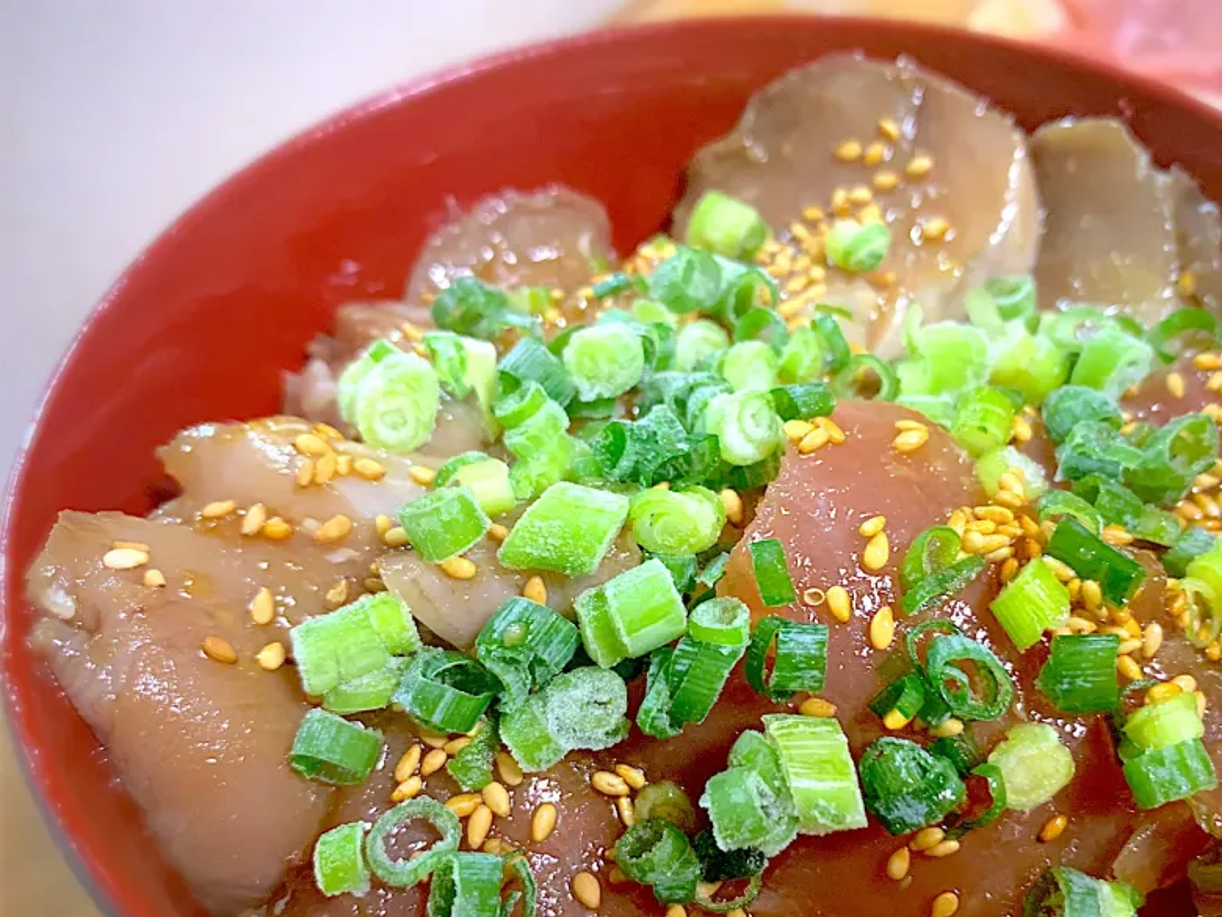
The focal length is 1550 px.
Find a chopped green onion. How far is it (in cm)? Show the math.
Location: (566, 530)
Edges: (498, 558), (629, 502)
Apparent size = √((629 − 498)² + (558 − 502)²) = 142 px
Real size ≈ 1.3 cm
Depth = focal length × real size ÷ apparent size = 1550 × 1.3 ÷ 142 = 14.2 cm
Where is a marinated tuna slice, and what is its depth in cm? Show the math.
Location: (187, 685)
Edges: (121, 516), (268, 895)
Apparent size = √((268 − 121)² + (895 − 516)²) = 407 px
Real size ≈ 3.6 cm
Depth = focal length × real size ÷ apparent size = 1550 × 3.6 ÷ 407 = 13.7 cm
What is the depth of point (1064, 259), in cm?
19.0
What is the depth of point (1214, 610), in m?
0.149
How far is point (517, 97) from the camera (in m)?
0.191
